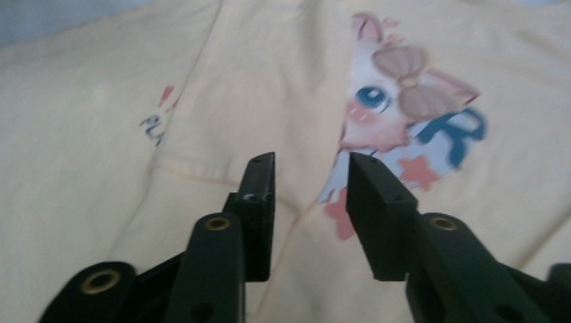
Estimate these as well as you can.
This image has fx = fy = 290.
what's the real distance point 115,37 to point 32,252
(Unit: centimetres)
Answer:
17.7 cm
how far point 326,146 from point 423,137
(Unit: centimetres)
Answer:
6.0 cm
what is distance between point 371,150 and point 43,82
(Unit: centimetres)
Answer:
22.8 cm
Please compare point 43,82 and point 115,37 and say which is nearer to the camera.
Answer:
Point 43,82
